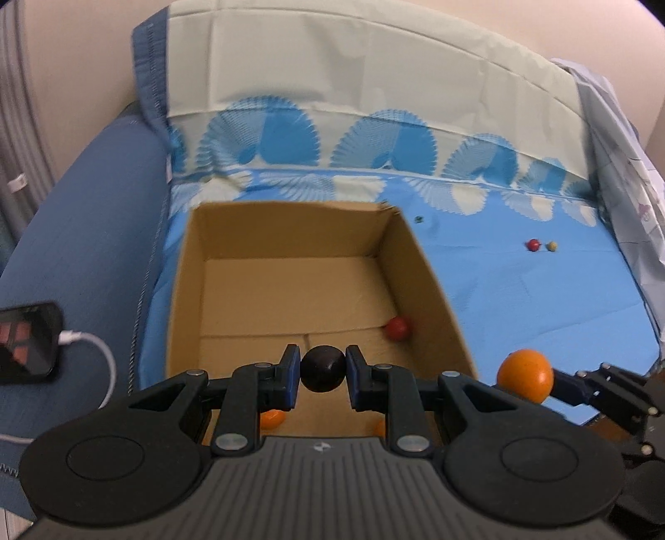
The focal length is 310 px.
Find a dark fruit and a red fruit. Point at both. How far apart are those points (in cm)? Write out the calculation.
Dark fruit: at (324, 362), depth ≈ 13.9 cm
Red fruit: at (398, 329), depth ≈ 39.2 cm
Gap in the image plane ≈ 10.0 cm
Depth gap = 39.2 - 13.9 = 25.3 cm
Total distance = sqrt(gap in the image plane^2 + depth gap^2) = sqrt(10.0^2 + 25.3^2) = 27.2 cm
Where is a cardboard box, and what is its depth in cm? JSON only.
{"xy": [269, 276], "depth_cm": 44.4}
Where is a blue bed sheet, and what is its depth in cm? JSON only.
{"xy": [573, 304], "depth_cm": 52.6}
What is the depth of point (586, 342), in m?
0.457
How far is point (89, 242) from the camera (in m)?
0.291
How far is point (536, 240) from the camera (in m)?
0.617
